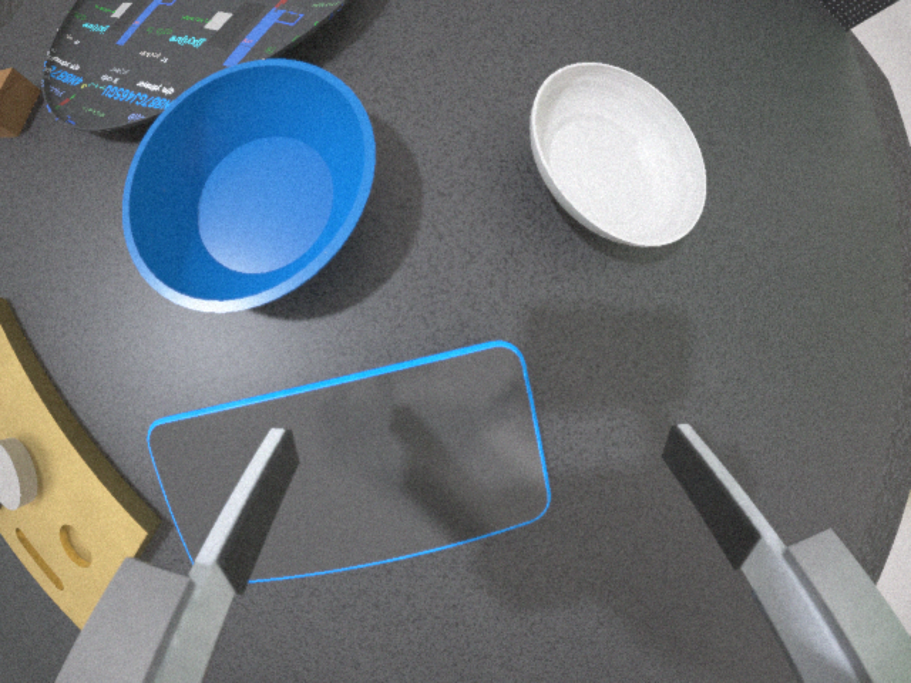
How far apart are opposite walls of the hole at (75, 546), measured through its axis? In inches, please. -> 0.9
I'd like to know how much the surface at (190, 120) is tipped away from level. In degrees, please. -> 70
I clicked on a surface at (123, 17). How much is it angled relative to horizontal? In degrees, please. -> 0
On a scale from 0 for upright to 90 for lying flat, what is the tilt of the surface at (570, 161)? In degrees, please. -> 90
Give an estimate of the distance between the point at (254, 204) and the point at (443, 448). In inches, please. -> 4.7
